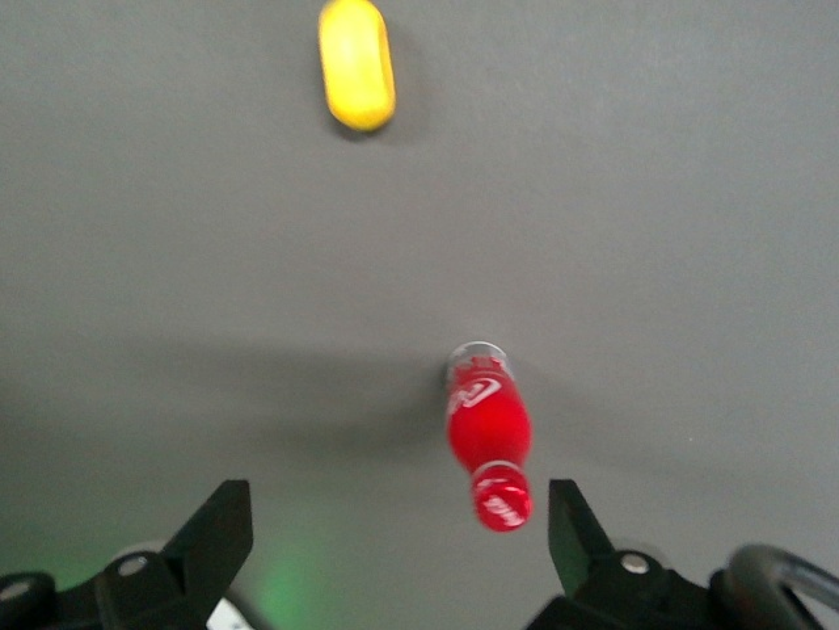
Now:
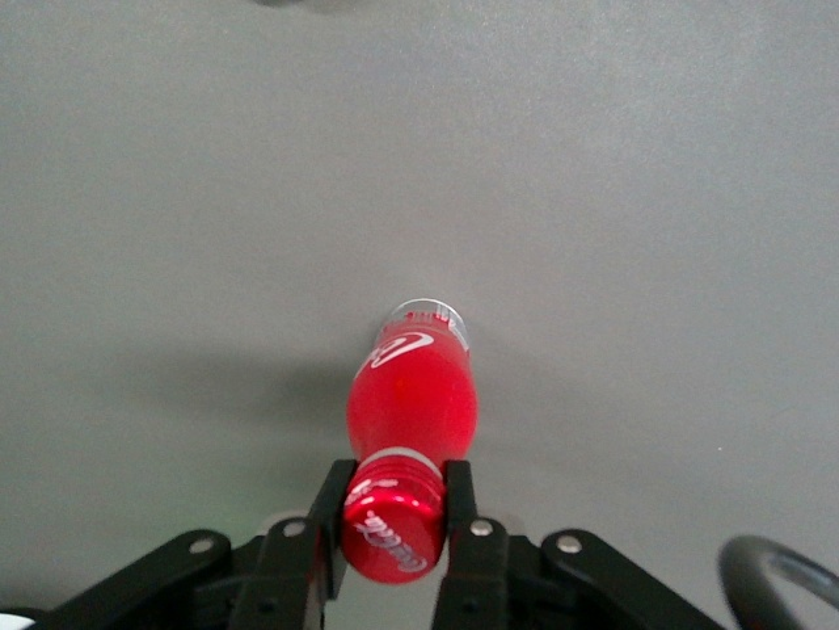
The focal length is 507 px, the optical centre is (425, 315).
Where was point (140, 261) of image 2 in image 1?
[262, 323]
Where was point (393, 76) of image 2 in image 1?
[443, 186]
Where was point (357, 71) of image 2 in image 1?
[417, 183]
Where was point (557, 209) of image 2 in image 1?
[564, 273]
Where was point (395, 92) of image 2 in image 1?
[444, 197]
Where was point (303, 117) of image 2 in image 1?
[379, 217]
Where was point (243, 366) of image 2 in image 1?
[337, 394]
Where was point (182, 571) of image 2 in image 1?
on the gripper
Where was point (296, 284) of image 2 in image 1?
[376, 334]
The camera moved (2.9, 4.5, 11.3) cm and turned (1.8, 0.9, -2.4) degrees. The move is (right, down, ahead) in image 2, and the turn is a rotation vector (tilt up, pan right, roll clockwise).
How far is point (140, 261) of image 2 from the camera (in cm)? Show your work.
Same point in image 1: (262, 323)
Lens distortion: small
Corrected for the turn = (262, 323) rotated by (-1.8, -0.9, 2.4) degrees = (253, 332)
Disparity in x = 253 - 140 = 113 px
Pixels from centre = 253 - 425 = -172 px
Depth = (focal length · move right - pixels from centre · move ahead) / disparity = (507 · 2.9 - (-172) · 11.3) / 113 = (1470.3 - (-1943.6)) / 113 = 3413.9 / 113 = 30.2 cm
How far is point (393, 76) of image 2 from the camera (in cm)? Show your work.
Same point in image 1: (443, 186)
Lens distortion: small
Corrected for the turn = (443, 186) rotated by (-1.8, -0.9, 2.4) degrees = (440, 204)
Disparity in y = 204 - 76 = 128 px
Pixels from centre = 204 - 315 = -111 px
Depth = (focal length · move down - pixels from centre · move ahead) / disparity = (507 · 4.5 - (-111) · 11.3) / 128 = (2281.5 - (-1254.3)) / 128 = 3535.8 / 128 = 27.6 cm
